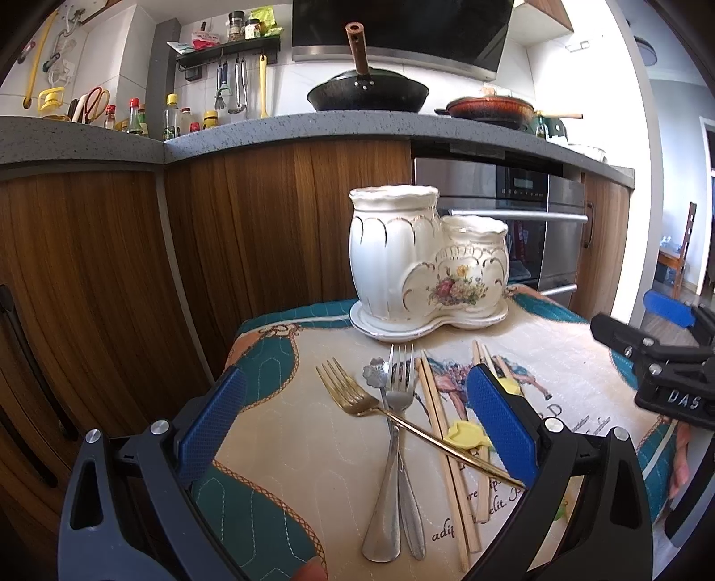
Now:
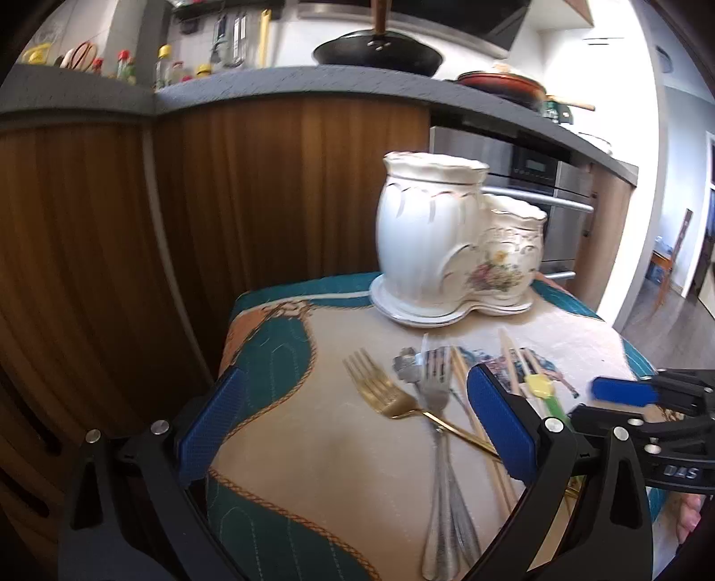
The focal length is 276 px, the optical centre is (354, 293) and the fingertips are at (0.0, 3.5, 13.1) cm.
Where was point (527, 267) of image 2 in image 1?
[492, 279]
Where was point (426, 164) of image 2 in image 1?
[378, 196]
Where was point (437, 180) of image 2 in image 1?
[388, 210]
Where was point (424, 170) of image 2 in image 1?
[376, 202]
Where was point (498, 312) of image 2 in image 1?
[470, 325]
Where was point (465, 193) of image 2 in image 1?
[415, 217]
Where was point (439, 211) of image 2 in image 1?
[392, 235]
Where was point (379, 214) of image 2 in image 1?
[350, 243]
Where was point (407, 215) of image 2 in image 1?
[366, 242]
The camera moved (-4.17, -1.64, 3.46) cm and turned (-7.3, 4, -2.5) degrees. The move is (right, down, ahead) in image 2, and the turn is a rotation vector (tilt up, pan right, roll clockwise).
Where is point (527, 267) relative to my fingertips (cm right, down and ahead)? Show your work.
Match in image 1: (492, 279)
Lens distortion: too large to triangulate
Estimated depth ≈ 21.9 cm
Right of the camera ≈ 16.2 cm
Down from the camera ≈ -2.4 cm
From the fingertips = (right, down, depth) − fingertips = (16.2, -2.4, 21.9) − (0.0, 3.5, 13.1) = (16.2, -5.9, 8.8) cm
Is that point where the fingertips would close? no
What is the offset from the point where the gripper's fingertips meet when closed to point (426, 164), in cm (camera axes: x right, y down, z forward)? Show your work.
Match in image 1: (378, 196)
Lens distortion: too large to triangulate
Estimated depth ≈ 17.2 cm
Right of the camera ≈ 5.1 cm
Down from the camera ≈ -9.0 cm
From the fingertips = (right, down, depth) − fingertips = (5.1, -9.0, 17.2) − (0.0, 3.5, 13.1) = (5.1, -12.5, 4.1) cm
Is that point where the fingertips would close? no
